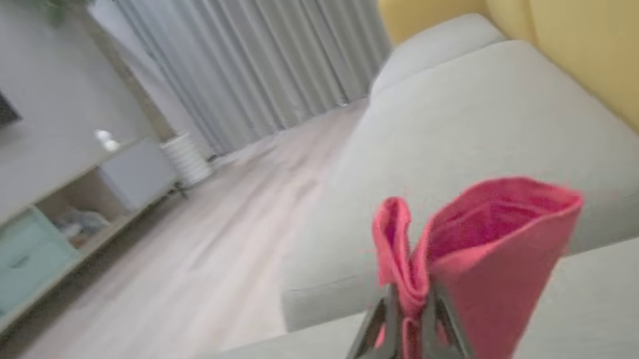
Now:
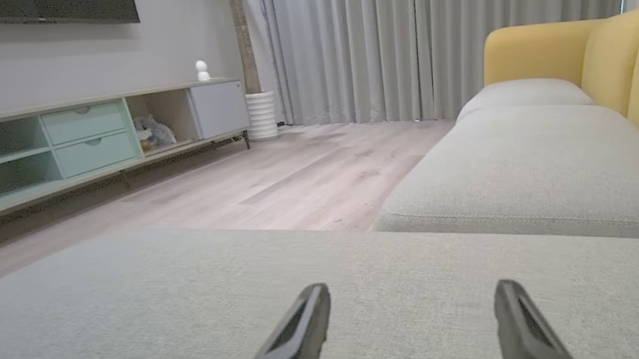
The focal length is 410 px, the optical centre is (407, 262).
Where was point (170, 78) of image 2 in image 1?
[76, 161]
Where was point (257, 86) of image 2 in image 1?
[170, 132]
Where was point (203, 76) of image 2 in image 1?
[110, 145]
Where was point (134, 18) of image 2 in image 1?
[13, 117]
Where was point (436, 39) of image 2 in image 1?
[330, 15]
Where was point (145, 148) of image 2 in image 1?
[79, 244]
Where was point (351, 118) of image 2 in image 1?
[279, 126]
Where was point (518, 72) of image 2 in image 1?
[421, 23]
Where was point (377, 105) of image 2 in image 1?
[299, 104]
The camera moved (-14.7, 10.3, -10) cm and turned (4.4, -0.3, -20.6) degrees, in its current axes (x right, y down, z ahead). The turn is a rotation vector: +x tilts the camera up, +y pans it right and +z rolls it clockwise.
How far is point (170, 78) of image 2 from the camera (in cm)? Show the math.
Match in image 1: (76, 161)
Lens distortion: too large to triangulate
Depth ≈ 267.5 cm
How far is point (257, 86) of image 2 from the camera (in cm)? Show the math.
Match in image 1: (170, 132)
Lens distortion: small
Without the rotation = (170, 132) rotated by (-4.4, 0.3, 20.6) degrees = (233, 94)
Shift in x = 233 - 257 = -24 px
Pixels from centre = 233 - 407 = -174 px
Depth = (focal length × move right - pixels from centre × move ahead) / shift = (410 × (-14.7) - (-174) × (-10)) / (-24) = (-6027 - 1740) / (-24) = -7767 / (-24) = 323.6 cm
